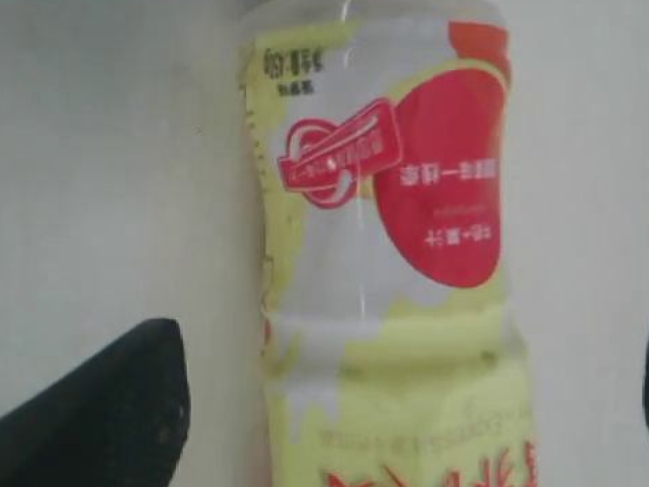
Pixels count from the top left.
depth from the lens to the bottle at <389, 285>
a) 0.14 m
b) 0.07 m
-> a)
